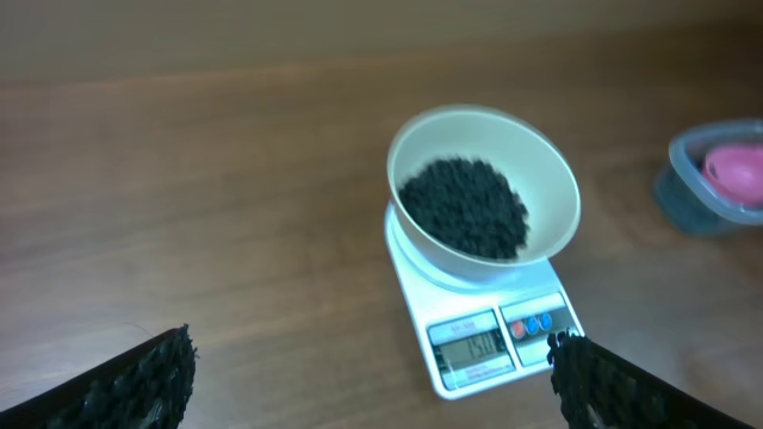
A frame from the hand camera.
| left/right shift for the bowl at <475, 132> | 9.3 cm to the right |
| sideways move to the scale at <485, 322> | 9.3 cm to the right |
| fingers to the bowl at <475, 132> forward along the gripper's axis | 31.7 cm |
